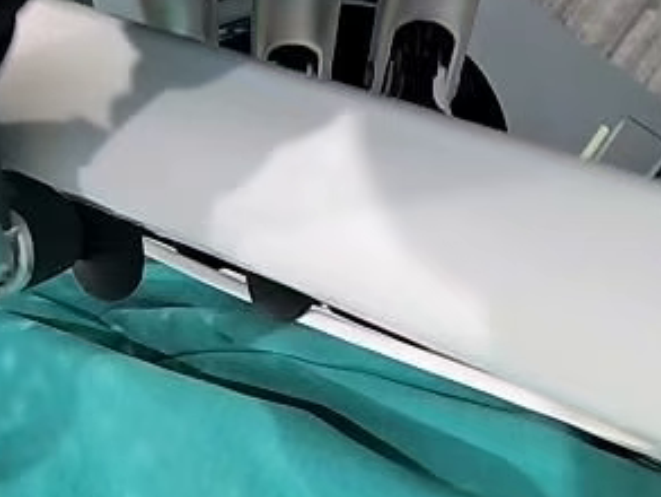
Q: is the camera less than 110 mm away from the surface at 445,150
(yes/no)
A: Yes
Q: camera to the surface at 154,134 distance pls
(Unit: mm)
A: 91 mm
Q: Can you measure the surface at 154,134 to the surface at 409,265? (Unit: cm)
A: 3.7 cm
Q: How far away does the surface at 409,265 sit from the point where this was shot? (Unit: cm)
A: 8.4 cm
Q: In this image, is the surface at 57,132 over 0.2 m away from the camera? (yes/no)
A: No
